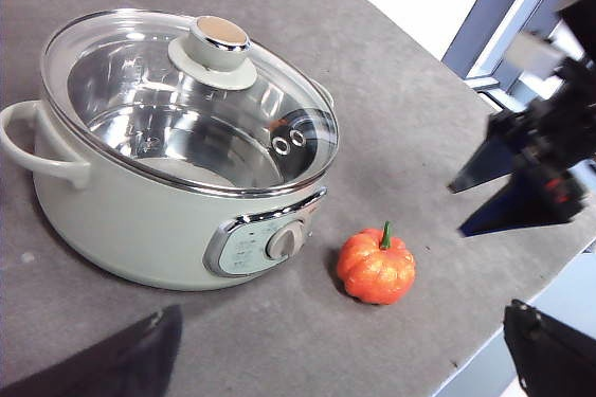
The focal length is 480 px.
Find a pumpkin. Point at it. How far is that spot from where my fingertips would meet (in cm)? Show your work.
Where the fingertips would meet: pixel (345, 317), depth: about 13.3 cm
Pumpkin: pixel (376, 267), depth: about 48.2 cm
Forward = object depth - fingertip depth = 48.2 - 13.3 = 34.9 cm
Right of the fingertips: about 3.1 cm
Down from the fingertips: about 2.0 cm
Total distance = sqrt(forward^2 + right^2 + down^2) = sqrt(34.9^2 + 3.1^2 + 2.0^2) = 35.1 cm
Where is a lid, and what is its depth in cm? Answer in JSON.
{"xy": [216, 127], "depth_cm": 48.4}
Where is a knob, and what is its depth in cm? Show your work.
Position in the image: (285, 244)
Opposite edges: (270, 258), (302, 225)
Span in the image = sqrt((302 - 270)^2 + (258 - 225)^2) = 46 px
True span: about 3.8 cm
Distance = focal length * true span / span in the image = 480 * 3.8 / 46 = 39.7 cm
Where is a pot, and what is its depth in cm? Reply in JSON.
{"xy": [185, 146], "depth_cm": 50.2}
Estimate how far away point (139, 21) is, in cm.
43.5
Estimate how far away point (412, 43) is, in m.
1.13
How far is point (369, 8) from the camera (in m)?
1.19
